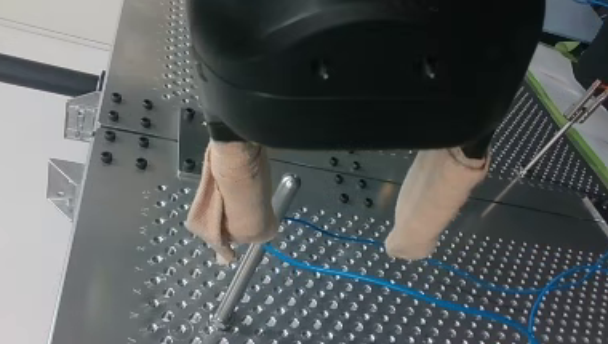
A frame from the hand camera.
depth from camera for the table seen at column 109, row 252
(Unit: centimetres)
37.7 centimetres
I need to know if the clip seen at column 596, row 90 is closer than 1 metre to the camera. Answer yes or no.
Yes
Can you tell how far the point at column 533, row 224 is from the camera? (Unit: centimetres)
64.3 centimetres
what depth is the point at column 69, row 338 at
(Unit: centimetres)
32.0 centimetres
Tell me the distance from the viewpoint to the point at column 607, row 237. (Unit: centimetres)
69.4 centimetres
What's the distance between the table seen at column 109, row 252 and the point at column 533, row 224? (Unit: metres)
0.528 metres
